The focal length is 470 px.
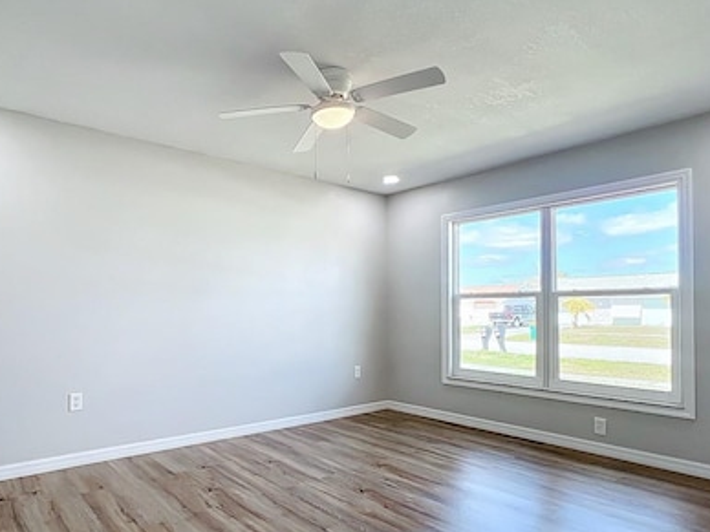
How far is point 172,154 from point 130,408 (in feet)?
7.04

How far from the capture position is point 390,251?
5.75m

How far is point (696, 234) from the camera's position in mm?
3733

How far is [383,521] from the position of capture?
8.50 ft

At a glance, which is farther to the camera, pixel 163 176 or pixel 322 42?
pixel 163 176

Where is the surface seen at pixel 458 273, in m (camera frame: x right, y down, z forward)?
(1.04, 0.10, 5.20)

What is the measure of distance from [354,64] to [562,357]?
3082 mm

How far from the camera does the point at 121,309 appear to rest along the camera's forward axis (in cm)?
353

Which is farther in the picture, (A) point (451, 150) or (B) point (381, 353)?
(B) point (381, 353)

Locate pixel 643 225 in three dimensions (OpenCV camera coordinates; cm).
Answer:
(218, -28, 402)

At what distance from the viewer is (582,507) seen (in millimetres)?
2927

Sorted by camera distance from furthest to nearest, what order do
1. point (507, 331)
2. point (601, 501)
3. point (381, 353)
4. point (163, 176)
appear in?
point (381, 353), point (507, 331), point (163, 176), point (601, 501)

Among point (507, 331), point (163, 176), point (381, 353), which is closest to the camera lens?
point (163, 176)

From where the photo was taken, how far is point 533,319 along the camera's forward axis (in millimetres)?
4574

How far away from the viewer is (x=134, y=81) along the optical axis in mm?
2784

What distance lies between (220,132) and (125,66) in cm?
107

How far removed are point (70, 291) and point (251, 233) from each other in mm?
1694

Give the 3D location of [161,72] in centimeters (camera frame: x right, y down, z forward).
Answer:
(-113, -111, 269)

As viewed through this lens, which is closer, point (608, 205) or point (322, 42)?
point (322, 42)

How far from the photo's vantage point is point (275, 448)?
3.83 metres

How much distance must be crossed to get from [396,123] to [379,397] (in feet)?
11.8

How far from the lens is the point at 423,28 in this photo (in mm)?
2444

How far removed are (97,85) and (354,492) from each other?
303 centimetres
